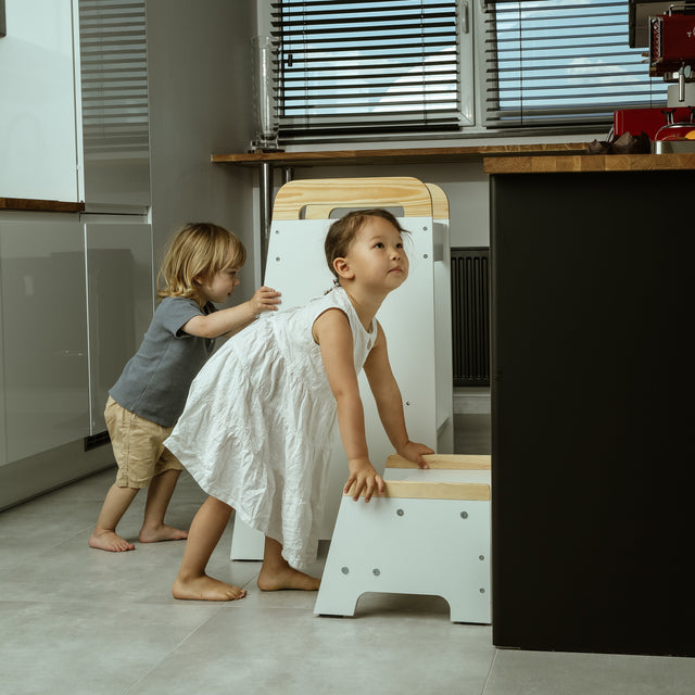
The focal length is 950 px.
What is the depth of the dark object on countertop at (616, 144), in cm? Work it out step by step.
Edge pixels: (589, 144), (651, 143)
Physical span ≈ 8.7 cm
Apparent span = √((651 - 589)² + (144 - 143)²) = 62 px
Depth = focal length × physical span / apparent span = 950 × 8.7 / 62 = 133.3 cm
